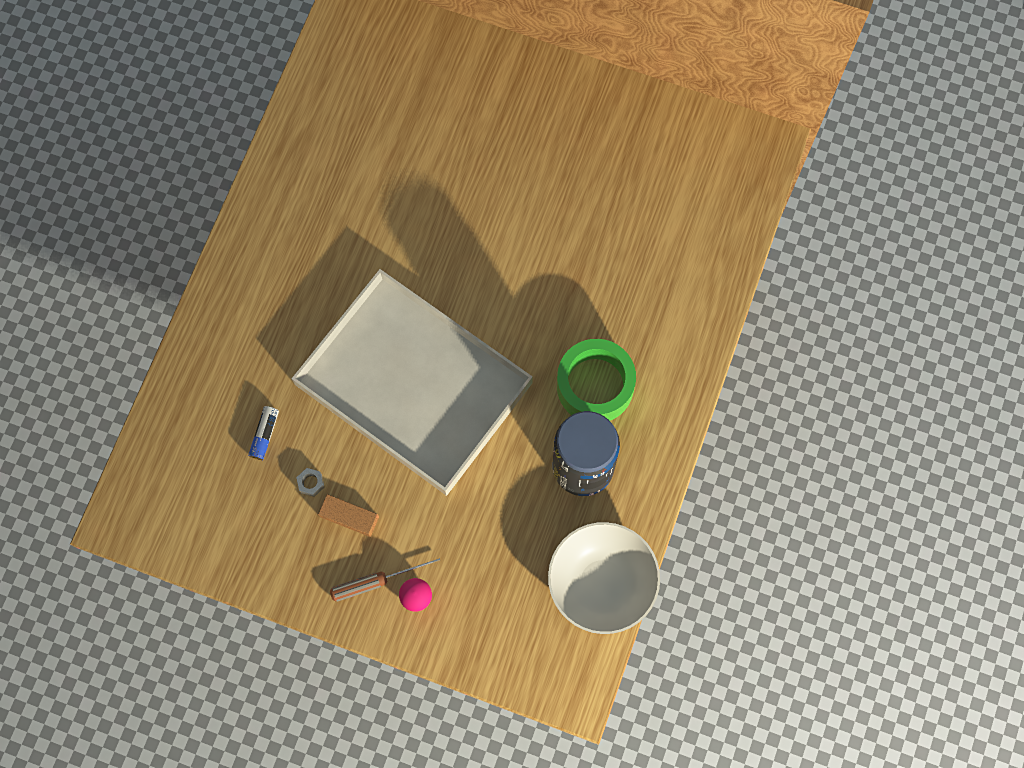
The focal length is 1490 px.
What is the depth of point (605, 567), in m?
1.951
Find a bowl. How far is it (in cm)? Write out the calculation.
Position in the image: (604, 578)
Opposite edges: (548, 578), (659, 578)
Size in pixels = 659 - 548 = 111 px
Real size ≈ 14.2 cm
Distance = focal length * real size / size in pixels = 1490 * 14.2 / 111 = 190.6 cm
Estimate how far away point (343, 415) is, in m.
1.981
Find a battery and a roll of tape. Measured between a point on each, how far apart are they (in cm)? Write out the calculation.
Battery: at (263, 433), depth ≈ 198.7 cm
Roll of tape: at (600, 353), depth ≈ 200.3 cm
Difference in the image plane ≈ 46.2 cm
Depth difference = 200.3 - 198.7 = 1.6 cm
Distance = sqrt(difference in the image plane^2 + depth difference^2) = sqrt(46.2^2 + 1.6^2) = 46.2 cm
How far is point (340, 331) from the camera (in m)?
2.042
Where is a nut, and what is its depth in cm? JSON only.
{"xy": [308, 474], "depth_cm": 198.0}
